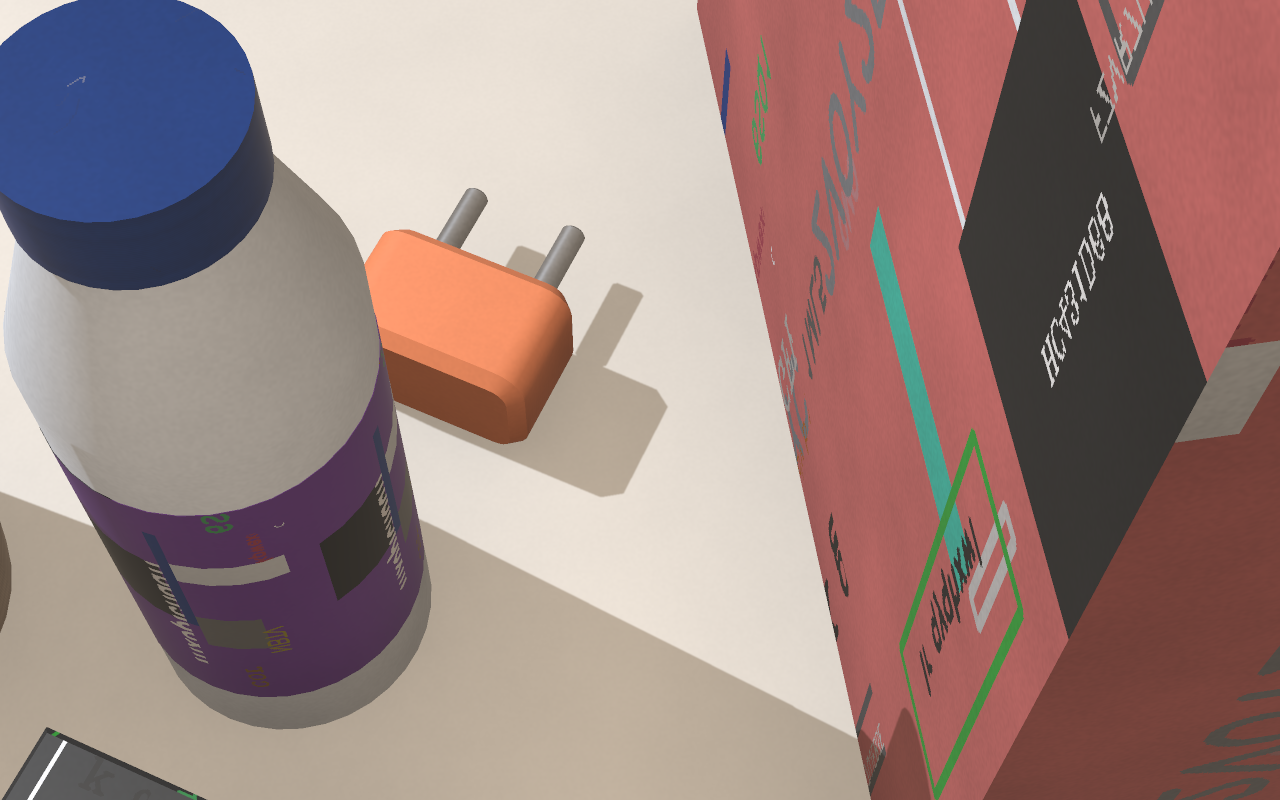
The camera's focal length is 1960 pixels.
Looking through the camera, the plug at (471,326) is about 32.1 cm away.
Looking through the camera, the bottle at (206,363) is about 22.1 cm away.
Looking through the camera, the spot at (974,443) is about 21.1 cm away.
